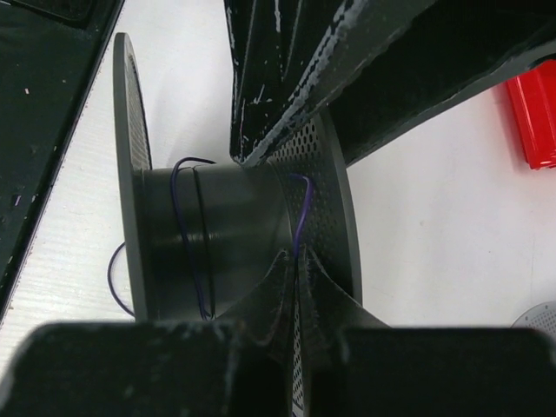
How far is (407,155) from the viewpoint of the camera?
1.181ft

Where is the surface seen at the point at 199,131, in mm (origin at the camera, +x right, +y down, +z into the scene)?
(-64, -63, 314)

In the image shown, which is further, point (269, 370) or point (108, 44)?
point (108, 44)

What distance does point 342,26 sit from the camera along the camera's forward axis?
71 millimetres

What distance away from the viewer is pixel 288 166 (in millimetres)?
162

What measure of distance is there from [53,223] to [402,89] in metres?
0.26

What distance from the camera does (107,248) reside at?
28.1 cm

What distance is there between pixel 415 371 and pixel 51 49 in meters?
0.35

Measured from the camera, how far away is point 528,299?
365 millimetres

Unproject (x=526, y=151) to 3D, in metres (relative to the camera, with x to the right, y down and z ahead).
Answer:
(0.258, -0.059, 0.371)

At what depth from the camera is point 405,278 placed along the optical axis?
1.098 feet

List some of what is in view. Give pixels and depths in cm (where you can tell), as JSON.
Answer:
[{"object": "cable", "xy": [304, 213]}, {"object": "dark spool", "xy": [218, 234], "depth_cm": 16.6}]

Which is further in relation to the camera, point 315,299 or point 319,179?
point 319,179

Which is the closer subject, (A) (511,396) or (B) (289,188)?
(A) (511,396)

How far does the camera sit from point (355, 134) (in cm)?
13.3

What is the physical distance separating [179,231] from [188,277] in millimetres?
20

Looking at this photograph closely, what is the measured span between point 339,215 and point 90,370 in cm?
10.1

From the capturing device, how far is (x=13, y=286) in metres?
0.26
